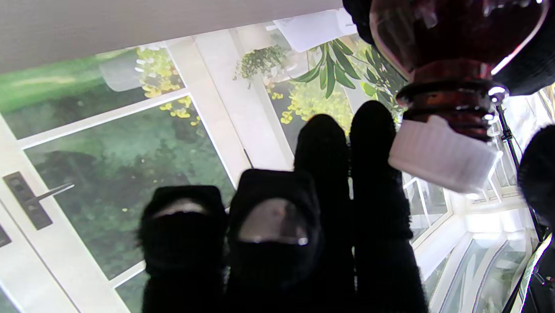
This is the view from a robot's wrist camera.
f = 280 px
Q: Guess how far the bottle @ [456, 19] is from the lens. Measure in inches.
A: Looks like 2.9 inches.
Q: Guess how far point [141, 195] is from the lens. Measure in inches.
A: Looks like 16.5 inches.
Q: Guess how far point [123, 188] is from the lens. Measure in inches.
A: Looks like 16.1 inches.
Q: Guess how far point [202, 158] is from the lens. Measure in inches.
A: Looks like 18.5 inches.
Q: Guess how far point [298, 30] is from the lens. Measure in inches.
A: Looks like 22.4 inches.
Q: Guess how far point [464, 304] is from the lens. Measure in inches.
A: Looks like 33.2 inches.
